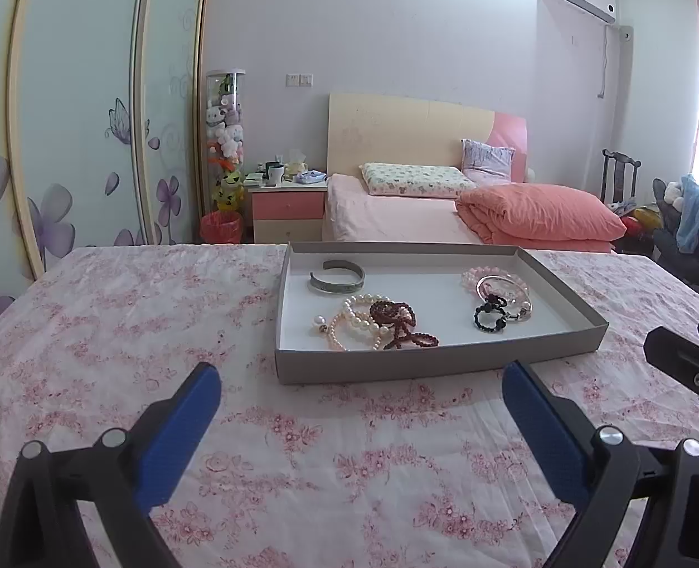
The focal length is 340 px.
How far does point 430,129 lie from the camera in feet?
6.93

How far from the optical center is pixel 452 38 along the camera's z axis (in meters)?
1.87

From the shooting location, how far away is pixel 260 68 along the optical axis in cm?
185.8

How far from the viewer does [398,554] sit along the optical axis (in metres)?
0.14

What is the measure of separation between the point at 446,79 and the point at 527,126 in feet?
2.54

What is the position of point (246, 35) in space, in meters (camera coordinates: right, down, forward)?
(-0.697, -1.605, 1.730)

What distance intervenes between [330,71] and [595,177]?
253.5 cm

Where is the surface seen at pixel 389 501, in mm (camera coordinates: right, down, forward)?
(23, 131, 176)

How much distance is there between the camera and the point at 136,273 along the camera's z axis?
398mm

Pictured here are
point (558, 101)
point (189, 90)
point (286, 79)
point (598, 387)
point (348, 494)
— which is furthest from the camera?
point (558, 101)

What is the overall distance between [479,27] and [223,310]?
261.1cm

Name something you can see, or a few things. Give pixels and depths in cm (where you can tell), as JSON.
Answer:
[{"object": "pink floral bedspread", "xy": [309, 465], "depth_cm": 19.7}, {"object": "thin silver bangle", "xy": [512, 297]}, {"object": "salmon quilt", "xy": [537, 214], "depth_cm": 118.4}, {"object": "dark red bead string", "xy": [401, 325]}, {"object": "shallow grey tray", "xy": [437, 362], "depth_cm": 26.1}]

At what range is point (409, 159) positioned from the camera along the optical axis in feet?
7.19

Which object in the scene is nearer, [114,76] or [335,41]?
[114,76]

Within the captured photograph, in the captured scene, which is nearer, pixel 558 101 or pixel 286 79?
pixel 286 79

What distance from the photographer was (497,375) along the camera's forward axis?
0.897 feet

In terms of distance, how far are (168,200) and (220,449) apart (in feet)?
5.86

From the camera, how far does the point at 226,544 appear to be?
14.0cm
